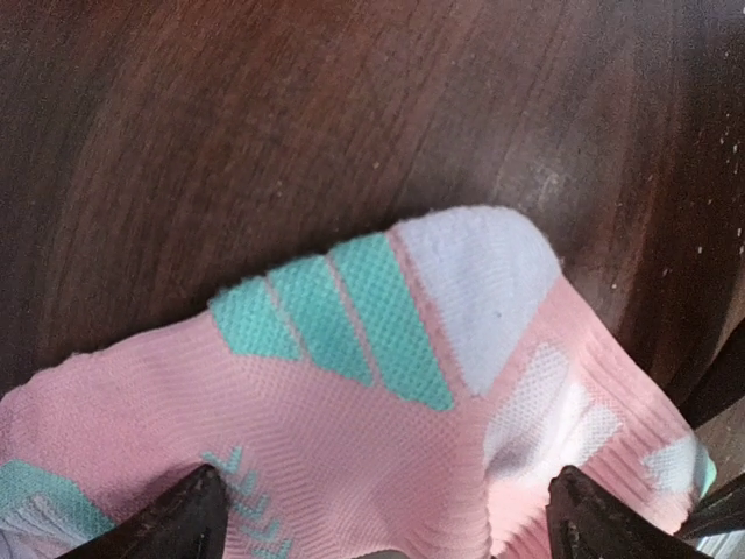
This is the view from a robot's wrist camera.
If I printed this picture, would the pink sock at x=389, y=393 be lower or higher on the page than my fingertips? Higher
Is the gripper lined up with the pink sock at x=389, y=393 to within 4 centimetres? Yes
